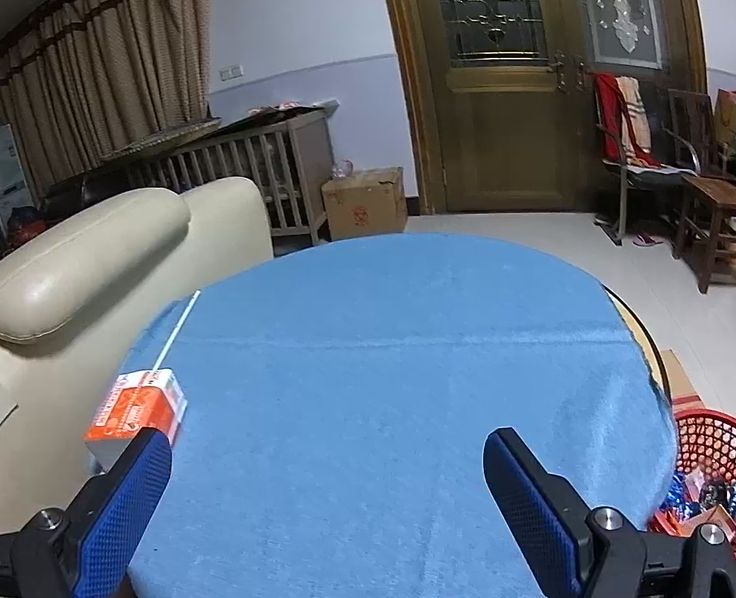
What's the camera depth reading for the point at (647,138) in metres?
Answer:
Around 2.14 m.
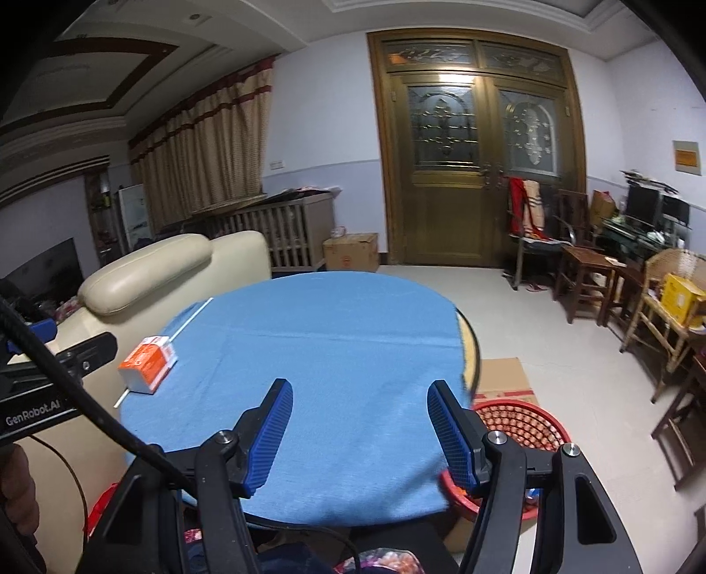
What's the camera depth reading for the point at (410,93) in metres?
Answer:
Around 2.05 m.
